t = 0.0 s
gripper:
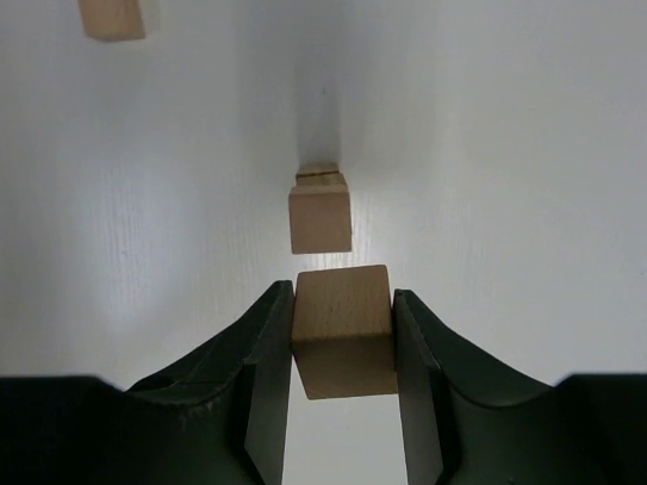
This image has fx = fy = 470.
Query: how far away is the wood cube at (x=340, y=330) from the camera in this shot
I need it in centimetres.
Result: About 13.5cm.
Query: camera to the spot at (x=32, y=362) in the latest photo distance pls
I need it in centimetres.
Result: About 40.9cm.
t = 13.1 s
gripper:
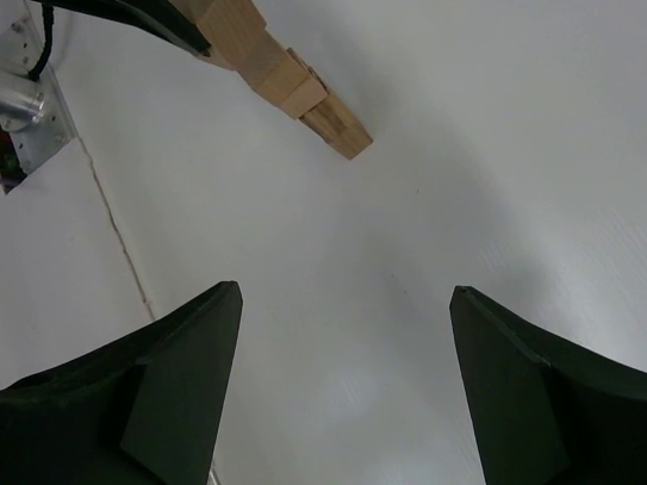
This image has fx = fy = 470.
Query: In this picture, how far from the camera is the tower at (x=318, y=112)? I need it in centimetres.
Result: About 33.9cm.
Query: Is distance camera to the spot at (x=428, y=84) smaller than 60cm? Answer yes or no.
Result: Yes.
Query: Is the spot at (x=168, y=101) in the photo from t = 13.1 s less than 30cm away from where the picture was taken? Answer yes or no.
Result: No.
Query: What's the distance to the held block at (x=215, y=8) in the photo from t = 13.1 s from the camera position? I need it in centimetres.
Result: About 20.0cm.
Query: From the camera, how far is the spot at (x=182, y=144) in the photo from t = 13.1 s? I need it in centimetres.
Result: About 51.7cm.
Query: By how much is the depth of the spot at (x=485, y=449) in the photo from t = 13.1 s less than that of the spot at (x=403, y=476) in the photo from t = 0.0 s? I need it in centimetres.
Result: 32.8cm.
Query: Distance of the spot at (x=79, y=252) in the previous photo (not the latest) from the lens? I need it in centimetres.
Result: About 38.5cm.
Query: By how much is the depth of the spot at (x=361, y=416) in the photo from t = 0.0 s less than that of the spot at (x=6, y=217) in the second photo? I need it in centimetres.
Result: 17.7cm.
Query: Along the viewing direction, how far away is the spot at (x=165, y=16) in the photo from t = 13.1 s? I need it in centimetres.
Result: About 18.2cm.
